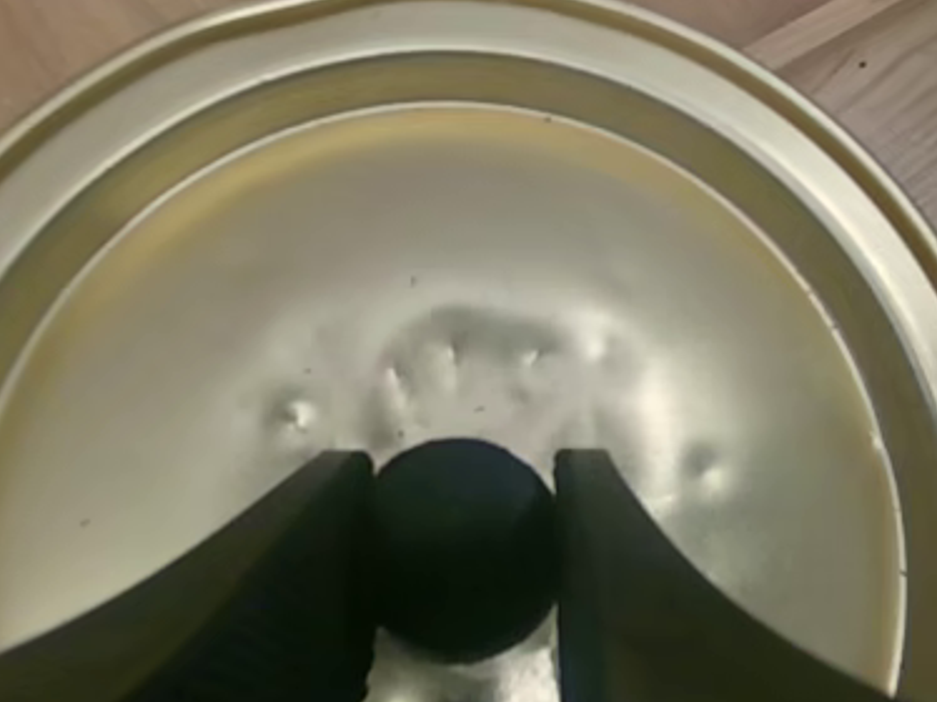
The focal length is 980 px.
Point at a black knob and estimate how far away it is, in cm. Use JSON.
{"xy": [462, 547], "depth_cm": 11.2}
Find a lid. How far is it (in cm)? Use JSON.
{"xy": [499, 249], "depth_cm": 14.8}
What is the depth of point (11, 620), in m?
0.13
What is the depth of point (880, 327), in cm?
15.3
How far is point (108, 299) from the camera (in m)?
0.14
